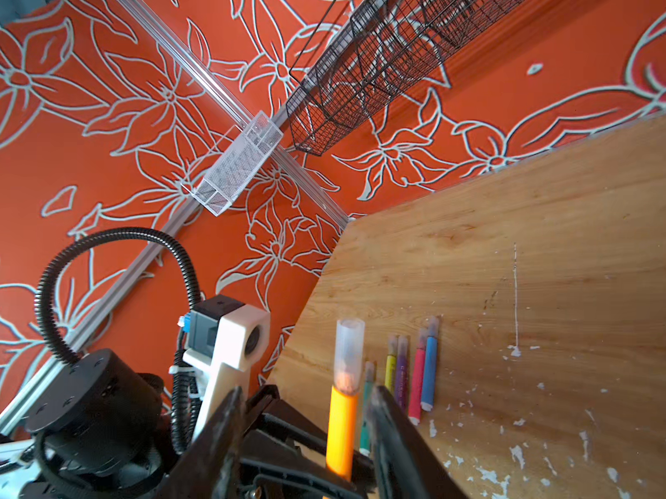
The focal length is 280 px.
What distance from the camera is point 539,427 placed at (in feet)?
1.039

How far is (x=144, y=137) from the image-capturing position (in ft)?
2.222

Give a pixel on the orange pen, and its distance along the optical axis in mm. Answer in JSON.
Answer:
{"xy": [342, 427], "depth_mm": 156}

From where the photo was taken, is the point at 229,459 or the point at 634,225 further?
the point at 634,225

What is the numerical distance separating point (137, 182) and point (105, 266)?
20.6cm

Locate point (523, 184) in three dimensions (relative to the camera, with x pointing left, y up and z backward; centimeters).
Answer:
(-33.9, 11.0, -53.5)

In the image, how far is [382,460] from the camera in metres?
0.085

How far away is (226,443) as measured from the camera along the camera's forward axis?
73mm

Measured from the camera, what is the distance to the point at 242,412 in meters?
0.092

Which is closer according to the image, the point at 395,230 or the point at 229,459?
the point at 229,459

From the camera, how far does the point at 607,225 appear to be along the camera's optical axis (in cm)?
39.4

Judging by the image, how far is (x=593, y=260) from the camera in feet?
1.245

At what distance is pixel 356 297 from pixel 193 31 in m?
0.773

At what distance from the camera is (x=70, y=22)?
0.608m

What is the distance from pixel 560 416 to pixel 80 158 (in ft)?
3.059

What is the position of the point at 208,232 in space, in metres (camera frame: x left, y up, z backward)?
(0.347, 0.044, -0.743)

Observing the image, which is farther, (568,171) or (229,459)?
(568,171)

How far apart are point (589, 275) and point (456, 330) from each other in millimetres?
170
